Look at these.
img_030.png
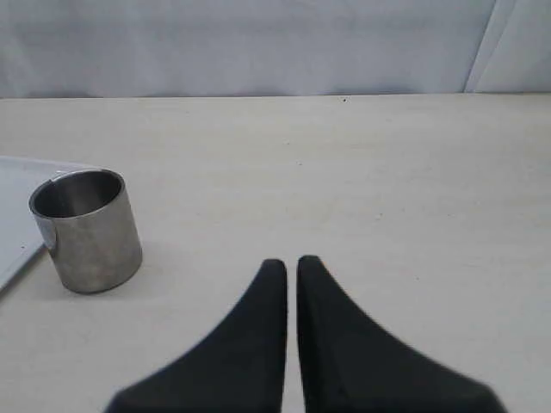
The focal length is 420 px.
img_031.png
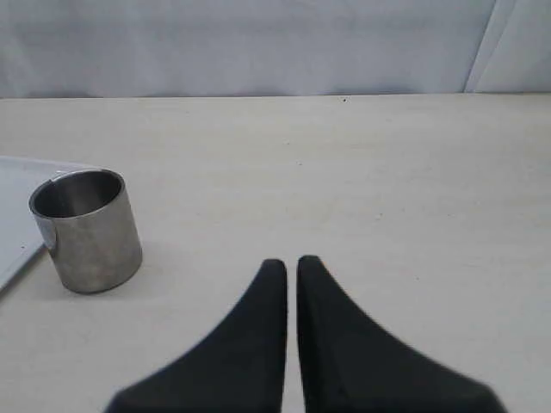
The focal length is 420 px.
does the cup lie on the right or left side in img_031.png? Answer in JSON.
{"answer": "left"}
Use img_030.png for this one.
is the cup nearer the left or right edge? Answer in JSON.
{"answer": "left"}
